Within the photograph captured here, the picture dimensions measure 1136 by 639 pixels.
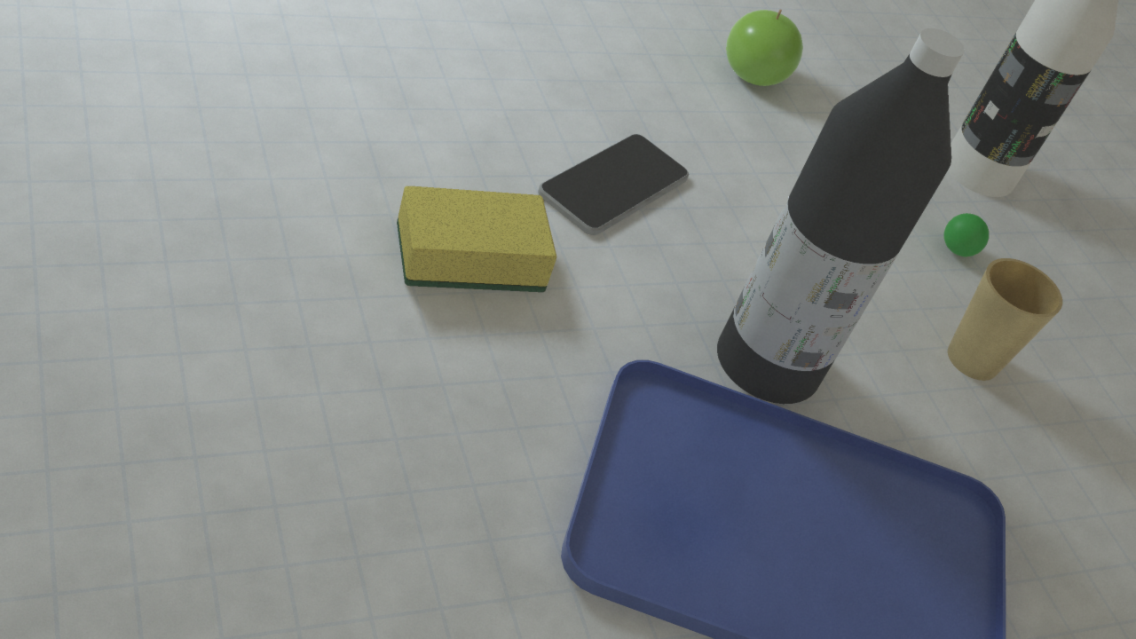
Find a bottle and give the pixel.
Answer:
[843, 225]

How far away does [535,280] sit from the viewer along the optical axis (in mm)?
1025

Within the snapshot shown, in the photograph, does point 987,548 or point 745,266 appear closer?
point 987,548

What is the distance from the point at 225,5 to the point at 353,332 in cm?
40.5

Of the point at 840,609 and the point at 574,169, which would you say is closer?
the point at 840,609

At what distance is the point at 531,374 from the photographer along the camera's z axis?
975 mm

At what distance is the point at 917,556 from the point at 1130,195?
607 millimetres

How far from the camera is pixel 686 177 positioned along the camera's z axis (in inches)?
46.30

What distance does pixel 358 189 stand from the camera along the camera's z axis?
1.07 m

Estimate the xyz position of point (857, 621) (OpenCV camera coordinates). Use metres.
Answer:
(0.197, 0.206, 0.891)

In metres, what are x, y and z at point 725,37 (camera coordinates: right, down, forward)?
(0.165, -0.294, 1.369)

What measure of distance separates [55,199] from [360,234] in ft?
0.74

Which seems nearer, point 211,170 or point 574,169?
point 211,170

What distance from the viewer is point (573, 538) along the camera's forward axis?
87.9cm

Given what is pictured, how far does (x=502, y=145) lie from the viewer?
1.15 m

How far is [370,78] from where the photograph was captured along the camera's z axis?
3.840 ft

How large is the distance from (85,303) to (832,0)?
3.016 ft

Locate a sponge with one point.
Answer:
(475,240)

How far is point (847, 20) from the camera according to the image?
4.781ft
